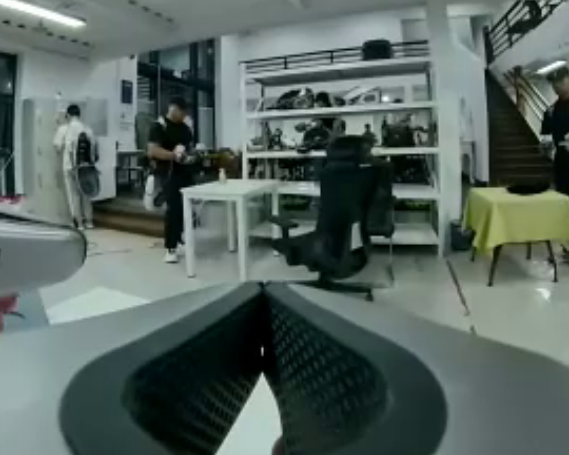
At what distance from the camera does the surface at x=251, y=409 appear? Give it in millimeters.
409 millimeters
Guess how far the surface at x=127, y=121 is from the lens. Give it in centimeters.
541.7 centimeters
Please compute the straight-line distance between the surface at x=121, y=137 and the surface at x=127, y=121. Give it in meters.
0.390 meters
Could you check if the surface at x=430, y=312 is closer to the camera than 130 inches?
Yes
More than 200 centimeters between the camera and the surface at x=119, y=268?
Yes
